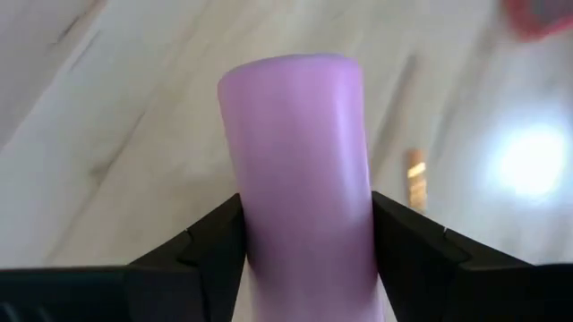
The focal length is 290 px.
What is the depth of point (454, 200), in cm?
20.6
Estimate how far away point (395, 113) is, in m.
0.202
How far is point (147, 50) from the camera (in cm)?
16.4
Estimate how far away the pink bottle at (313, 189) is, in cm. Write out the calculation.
Actual size ≈ 4.1 cm
Edge pixels: (240, 196), (369, 185)
Size in pixels = √((369 - 240)² + (196 - 185)²) = 129 px
Depth = focal length × actual size / size in pixels = 290 × 4.1 / 129 = 9.2 cm
